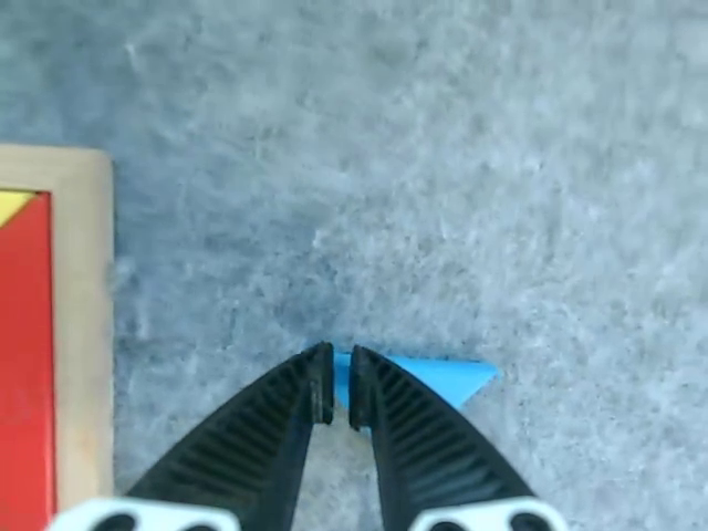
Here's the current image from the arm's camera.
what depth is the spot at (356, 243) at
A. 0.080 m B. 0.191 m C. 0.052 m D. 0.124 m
D
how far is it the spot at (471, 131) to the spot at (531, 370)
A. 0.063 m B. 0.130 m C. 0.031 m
A
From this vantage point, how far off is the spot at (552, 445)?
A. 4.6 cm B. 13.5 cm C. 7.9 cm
B
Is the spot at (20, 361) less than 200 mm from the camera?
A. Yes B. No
A
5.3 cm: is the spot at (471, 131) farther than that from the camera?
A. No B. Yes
B
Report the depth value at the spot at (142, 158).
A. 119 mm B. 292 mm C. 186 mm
A
